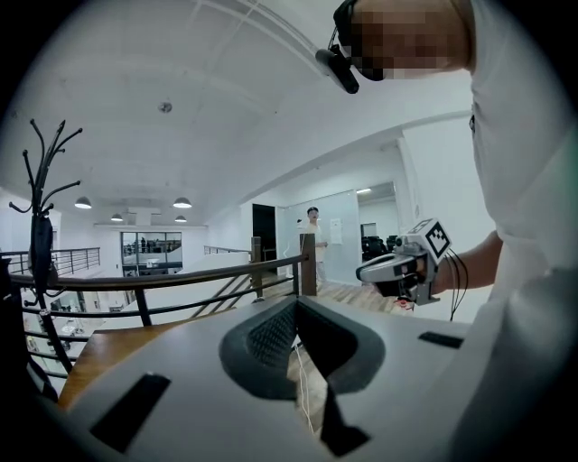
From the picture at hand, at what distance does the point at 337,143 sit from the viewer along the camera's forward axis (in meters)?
1.31

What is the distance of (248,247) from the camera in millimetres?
3754

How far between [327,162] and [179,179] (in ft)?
16.40

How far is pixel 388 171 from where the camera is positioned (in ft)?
8.37

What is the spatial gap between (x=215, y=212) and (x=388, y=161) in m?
5.45

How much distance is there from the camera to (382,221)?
14.874 feet

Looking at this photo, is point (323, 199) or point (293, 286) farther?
point (323, 199)

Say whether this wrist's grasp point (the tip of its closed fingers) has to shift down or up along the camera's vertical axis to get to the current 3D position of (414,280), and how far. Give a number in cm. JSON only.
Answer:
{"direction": "down", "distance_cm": 4.3}

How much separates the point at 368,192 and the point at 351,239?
2846 millimetres

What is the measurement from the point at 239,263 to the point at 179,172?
3.76 metres

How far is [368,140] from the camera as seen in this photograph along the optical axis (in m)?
1.11

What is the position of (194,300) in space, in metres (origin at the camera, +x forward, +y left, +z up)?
(1.864, 1.619, -1.188)

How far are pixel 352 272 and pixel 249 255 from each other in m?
2.52

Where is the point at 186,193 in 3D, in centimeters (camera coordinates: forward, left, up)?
(475.0, 432.5, 149.7)

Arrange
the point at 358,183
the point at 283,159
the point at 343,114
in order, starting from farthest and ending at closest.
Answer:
the point at 358,183, the point at 283,159, the point at 343,114

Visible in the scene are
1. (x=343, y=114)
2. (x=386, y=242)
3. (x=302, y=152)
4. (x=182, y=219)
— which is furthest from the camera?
(x=182, y=219)

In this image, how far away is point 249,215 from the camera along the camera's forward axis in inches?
153.53

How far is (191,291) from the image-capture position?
1873 mm

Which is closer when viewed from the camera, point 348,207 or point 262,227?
point 348,207

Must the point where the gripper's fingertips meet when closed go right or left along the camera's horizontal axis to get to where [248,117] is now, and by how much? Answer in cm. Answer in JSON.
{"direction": "left", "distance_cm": 86.7}

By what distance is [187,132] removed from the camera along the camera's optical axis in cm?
221.0

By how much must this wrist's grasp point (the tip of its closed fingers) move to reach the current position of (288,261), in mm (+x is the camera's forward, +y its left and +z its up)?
(1363, 35, -295)

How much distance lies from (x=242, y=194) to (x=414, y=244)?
312.3 cm

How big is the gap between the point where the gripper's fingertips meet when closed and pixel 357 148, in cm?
164.8

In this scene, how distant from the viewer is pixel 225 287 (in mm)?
2274

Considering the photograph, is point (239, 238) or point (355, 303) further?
point (239, 238)

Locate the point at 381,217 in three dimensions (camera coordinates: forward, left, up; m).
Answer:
(4.565, -3.389, 0.439)
